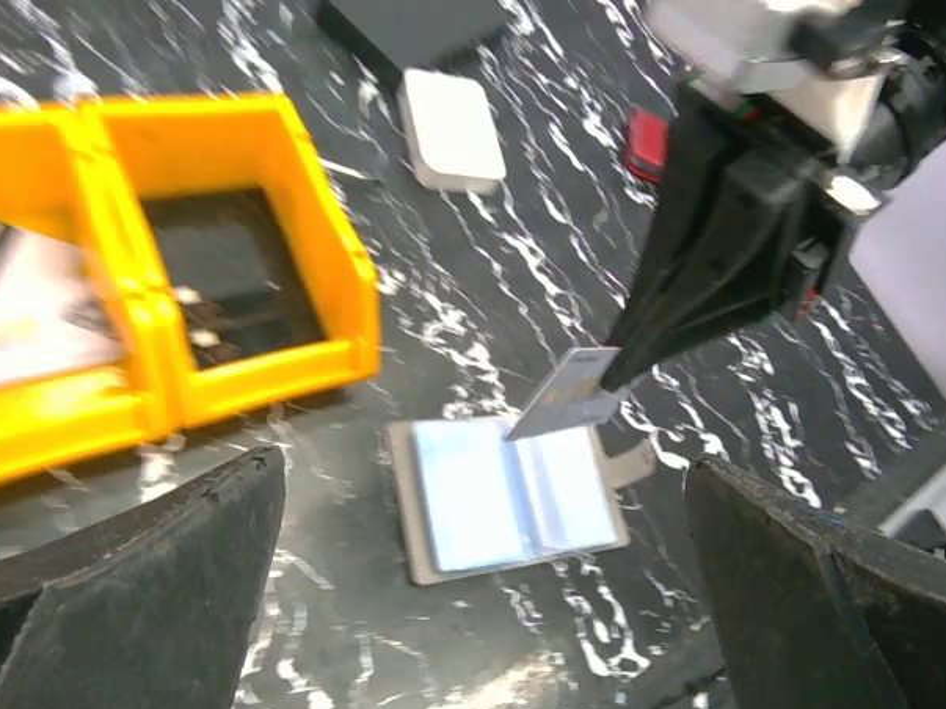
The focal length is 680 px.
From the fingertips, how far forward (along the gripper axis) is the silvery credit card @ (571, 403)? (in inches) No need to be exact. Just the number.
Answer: 4
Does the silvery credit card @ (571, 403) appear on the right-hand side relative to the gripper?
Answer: yes
